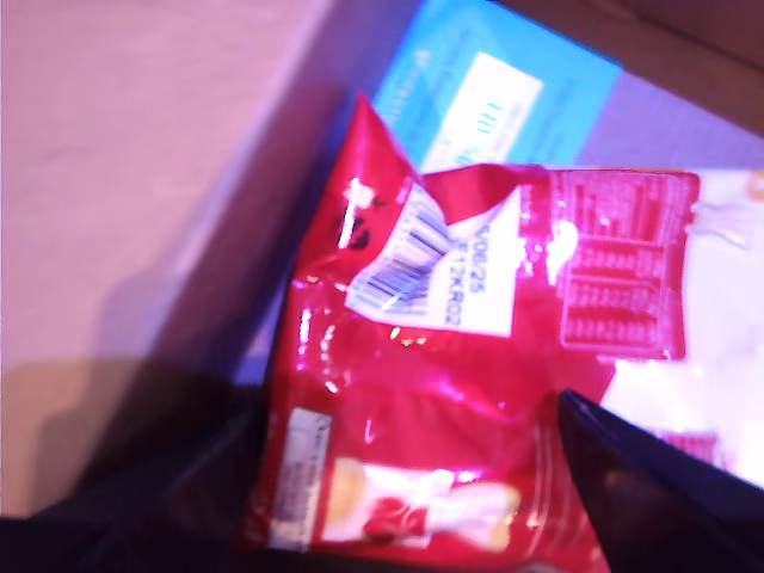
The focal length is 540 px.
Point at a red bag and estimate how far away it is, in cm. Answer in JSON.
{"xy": [449, 303], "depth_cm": 13.4}
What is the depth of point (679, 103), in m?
0.161
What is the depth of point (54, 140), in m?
0.106
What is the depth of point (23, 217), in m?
0.103
